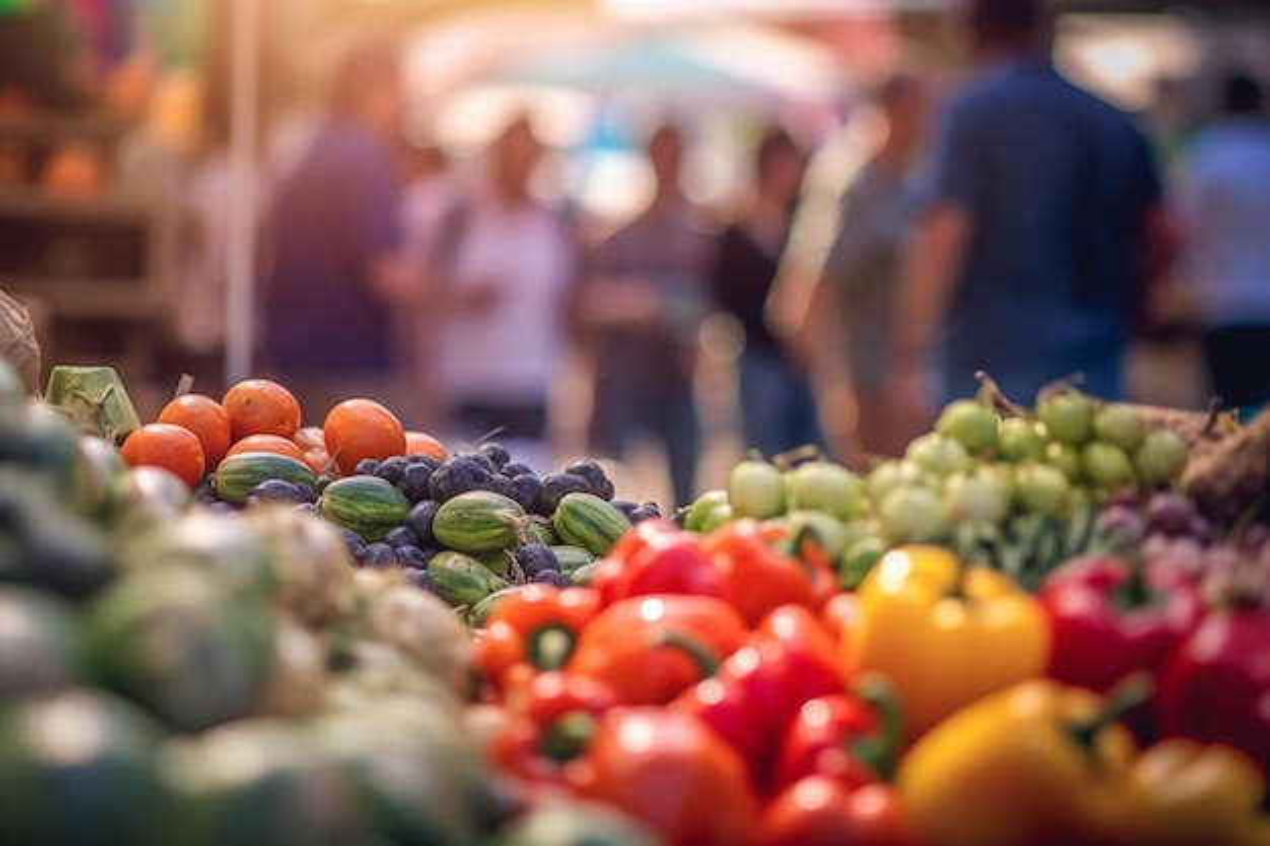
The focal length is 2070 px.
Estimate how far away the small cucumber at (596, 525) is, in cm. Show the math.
Endpoints: (557, 504), (620, 539)
True span ≈ 12.1 cm
Apparent span = √((620 − 557)² + (539 − 504)²) = 72 px
Depth = focal length × true span / apparent span = 2070 × 12.1 / 72 = 347.9 cm
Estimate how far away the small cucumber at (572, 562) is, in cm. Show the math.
Endpoints: (561, 573), (594, 557)
True span ≈ 5.9 cm
Apparent span = √((594 − 561)² + (573 − 557)²) = 37 px
Depth = focal length × true span / apparent span = 2070 × 5.9 / 37 = 330.1 cm
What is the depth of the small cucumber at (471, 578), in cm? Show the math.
Endpoints: (429, 579), (504, 579)
True span ≈ 11.7 cm
Apparent span = 504 − 429 = 75 px
Depth = focal length × true span / apparent span = 2070 × 11.7 / 75 = 322.9 cm
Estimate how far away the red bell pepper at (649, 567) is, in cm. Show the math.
Endpoints: (590, 585), (720, 577)
True span ≈ 16.2 cm
Apparent span = √((720 − 590)² + (585 − 577)²) = 130 px
Depth = focal length × true span / apparent span = 2070 × 16.2 / 130 = 258.0 cm
